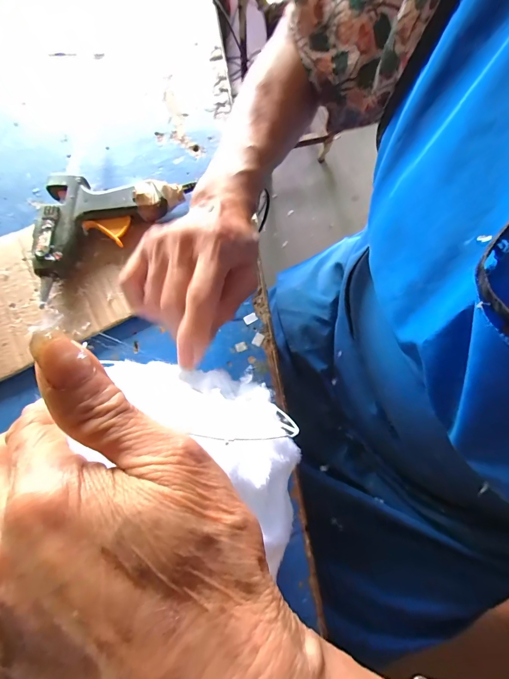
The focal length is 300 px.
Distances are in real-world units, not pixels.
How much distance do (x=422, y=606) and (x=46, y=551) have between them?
0.364 metres

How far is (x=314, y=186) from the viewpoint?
1145mm

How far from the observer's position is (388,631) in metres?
0.286

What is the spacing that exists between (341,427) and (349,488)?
62 millimetres

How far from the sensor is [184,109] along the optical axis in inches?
14.84

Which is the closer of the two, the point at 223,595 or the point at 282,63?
the point at 223,595

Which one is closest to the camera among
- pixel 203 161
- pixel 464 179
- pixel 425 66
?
pixel 464 179

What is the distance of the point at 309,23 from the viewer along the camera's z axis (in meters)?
0.231

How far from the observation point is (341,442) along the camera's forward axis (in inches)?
13.05

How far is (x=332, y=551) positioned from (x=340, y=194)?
3.854 feet

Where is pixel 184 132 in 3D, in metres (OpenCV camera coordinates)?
(-0.084, -0.248, 0.364)

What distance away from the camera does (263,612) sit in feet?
0.278

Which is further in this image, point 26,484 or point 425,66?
point 425,66

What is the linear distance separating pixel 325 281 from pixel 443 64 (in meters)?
0.216

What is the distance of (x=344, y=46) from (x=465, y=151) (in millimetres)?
148

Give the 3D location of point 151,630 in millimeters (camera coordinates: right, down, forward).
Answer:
(-26, 73, 76)

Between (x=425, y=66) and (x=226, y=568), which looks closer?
(x=226, y=568)

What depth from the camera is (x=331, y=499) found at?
12.58 inches

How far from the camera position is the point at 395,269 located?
0.634ft

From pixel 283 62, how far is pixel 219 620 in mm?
359

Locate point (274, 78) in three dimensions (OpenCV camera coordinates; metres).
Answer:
(0.017, -0.220, 0.256)

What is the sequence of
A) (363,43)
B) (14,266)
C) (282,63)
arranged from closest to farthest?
(363,43) < (282,63) < (14,266)

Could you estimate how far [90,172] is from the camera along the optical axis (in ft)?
1.112
